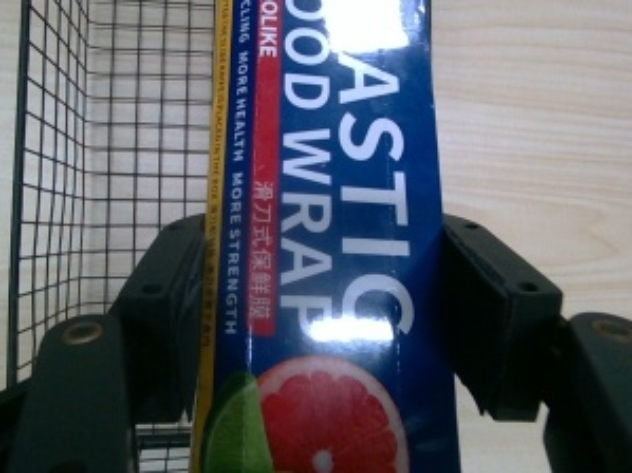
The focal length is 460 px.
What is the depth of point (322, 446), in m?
0.07
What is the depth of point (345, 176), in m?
0.09
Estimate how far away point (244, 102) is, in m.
0.09
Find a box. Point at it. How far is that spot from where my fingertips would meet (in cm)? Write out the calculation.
Where the fingertips would meet: pixel (314, 250), depth ~ 11.4 cm
Box: pixel (326, 398), depth ~ 7.8 cm
Forward = object depth - fingertip depth = 7.8 - 11.4 = -3.6 cm
Right of the fingertips ~ -0.1 cm
Down from the fingertips ~ 2.3 cm
Straight-line distance = sqrt(forward**2 + right**2 + down**2) = sqrt((-3.6)**2 + (-0.1)**2 + 2.3**2) = 4.3 cm
